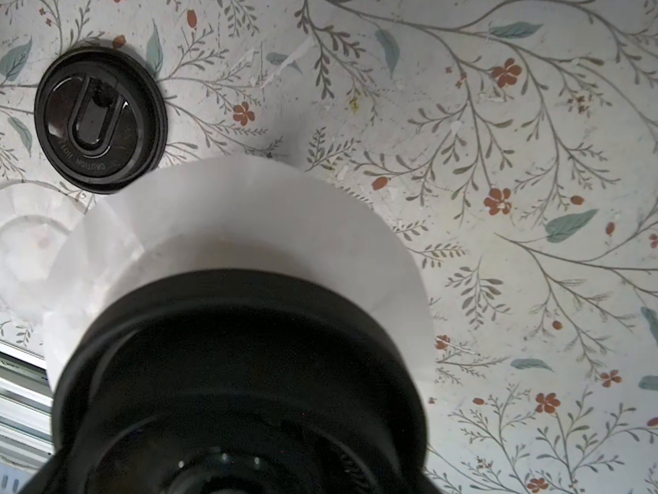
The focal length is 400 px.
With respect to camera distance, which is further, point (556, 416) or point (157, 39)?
point (556, 416)

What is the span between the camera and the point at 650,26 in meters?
0.29

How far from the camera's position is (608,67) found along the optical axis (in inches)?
11.46

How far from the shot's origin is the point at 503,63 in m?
0.28

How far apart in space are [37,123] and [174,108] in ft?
0.30

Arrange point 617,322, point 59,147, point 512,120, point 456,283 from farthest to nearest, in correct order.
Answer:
point 617,322, point 456,283, point 512,120, point 59,147

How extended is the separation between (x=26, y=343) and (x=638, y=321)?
47.3cm

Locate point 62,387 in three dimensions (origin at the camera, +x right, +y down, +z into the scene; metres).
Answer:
(-0.054, 0.027, 0.072)

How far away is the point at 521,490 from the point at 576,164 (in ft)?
0.86

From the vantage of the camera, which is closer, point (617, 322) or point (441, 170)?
point (441, 170)

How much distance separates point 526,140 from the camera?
0.30 meters

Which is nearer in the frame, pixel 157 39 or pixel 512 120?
pixel 157 39

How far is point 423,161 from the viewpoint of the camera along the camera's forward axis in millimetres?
291

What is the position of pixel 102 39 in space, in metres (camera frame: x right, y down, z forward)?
(-0.145, -0.126, 0.232)

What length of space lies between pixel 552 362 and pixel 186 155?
31.4cm

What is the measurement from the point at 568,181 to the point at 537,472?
0.23 meters

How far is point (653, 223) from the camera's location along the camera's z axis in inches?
12.98

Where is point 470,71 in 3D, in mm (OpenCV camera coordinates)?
(84, -103, 278)

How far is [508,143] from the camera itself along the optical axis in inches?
11.66

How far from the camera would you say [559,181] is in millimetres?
310

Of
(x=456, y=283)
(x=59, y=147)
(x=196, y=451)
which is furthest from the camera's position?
(x=456, y=283)

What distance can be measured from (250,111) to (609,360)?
0.32m

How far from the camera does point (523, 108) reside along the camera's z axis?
0.954 feet
